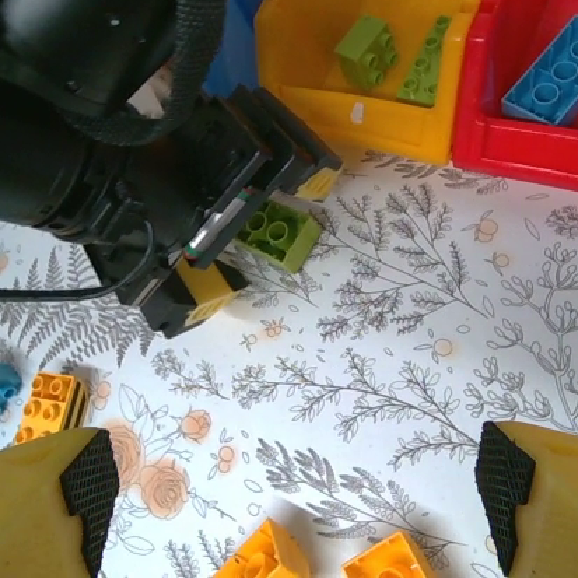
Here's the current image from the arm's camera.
Q1. To help someone find the green lego at pixel <367, 53>, should I tell them to look right of the blue brick at pixel <557, 87> in the image?
A1. no

Q2. From the camera's view, which side of the blue brick at pixel <557, 87> should you push, left or right, to slide it toward the green lego at pixel <367, 53>?
A2. right

